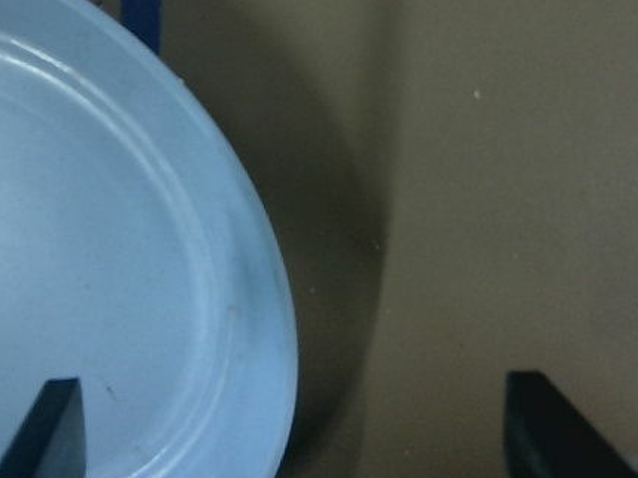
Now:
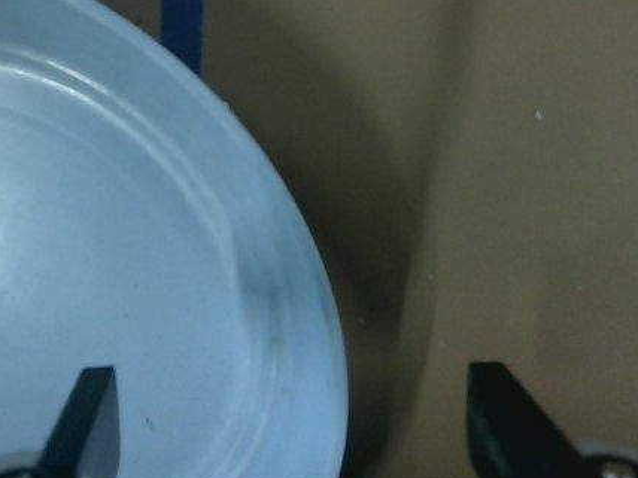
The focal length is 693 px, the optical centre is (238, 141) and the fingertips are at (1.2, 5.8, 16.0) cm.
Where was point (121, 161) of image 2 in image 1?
[83, 137]
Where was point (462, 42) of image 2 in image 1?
[404, 24]
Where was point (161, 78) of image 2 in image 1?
[121, 56]
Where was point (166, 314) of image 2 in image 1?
[126, 286]
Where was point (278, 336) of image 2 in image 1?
[233, 305]
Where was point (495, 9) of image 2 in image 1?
out of view
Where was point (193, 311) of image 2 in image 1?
[152, 282]
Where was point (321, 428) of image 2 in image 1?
[273, 390]
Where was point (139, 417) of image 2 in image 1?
[101, 386]
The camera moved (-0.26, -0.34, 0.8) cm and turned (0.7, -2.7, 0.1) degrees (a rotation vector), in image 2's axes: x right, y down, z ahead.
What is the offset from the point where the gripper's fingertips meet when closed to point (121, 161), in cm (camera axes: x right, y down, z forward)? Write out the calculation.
Match in image 1: (83, 137)
Lens distortion: small
Corrected for the turn = (83, 137) rotated by (-0.7, 2.7, -0.1) degrees = (117, 146)
Disparity in y = 146 - 161 = -15 px
Pixels from centre = 146 - 141 = 5 px
Depth = (focal length * move down - pixels from centre * move ahead) / disparity = (693 * (-0.34) - 5 * 0.8) / (-15) = (-235.62 - 4) / (-15) = -239.62 / (-15) = 16.0 cm
Right of the camera = (x - centre x) * depth / focal length = (121 - 238) * 16.0 / 693 = -2.7 cm
Down from the camera = (y - centre y) * depth / focal length = (161 - 141) * 16.0 / 693 = 0.5 cm
From the fingertips = (right, down, depth) - fingertips = (-2.7, 0.5, 16.0) - (1.2, 5.8, 16.0) = (-3.9, -5.3, 0.0) cm
Would closing now pinch that exact spot? no
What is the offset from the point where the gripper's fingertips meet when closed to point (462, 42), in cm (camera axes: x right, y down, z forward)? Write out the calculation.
Match in image 1: (404, 24)
Lens distortion: small
Corrected for the turn = (404, 24) rotated by (-0.7, 2.7, -0.1) degrees = (438, 31)
Disparity in x = 438 - 462 = -24 px
Pixels from centre = 438 - 238 = 200 px
Depth = (focal length * move right - pixels from centre * move ahead) / disparity = (693 * (-0.26) - 200 * 0.8) / (-24) = (-180.18 - 160) / (-24) = -340.18 / (-24) = 14.2 cm
Right of the camera = (x - centre x) * depth / focal length = (462 - 238) * 14.2 / 693 = 4.6 cm
Down from the camera = (y - centre y) * depth / focal length = (42 - 141) * 14.2 / 693 = -2.0 cm
From the fingertips = (right, down, depth) - fingertips = (4.6, -2.0, 14.2) - (1.2, 5.8, 16.0) = (3.4, -7.8, -1.8) cm
Would closing now pinch that exact spot? no
